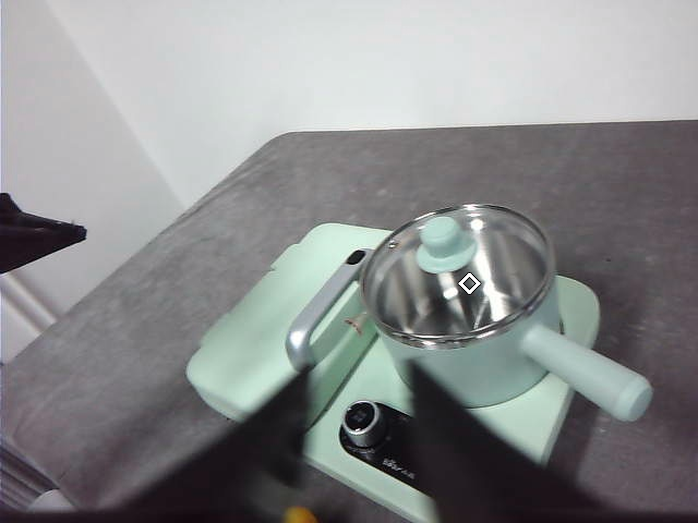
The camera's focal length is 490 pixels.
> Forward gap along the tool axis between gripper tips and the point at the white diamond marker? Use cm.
That'd be 24.2 cm.
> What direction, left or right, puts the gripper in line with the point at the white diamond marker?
Right!
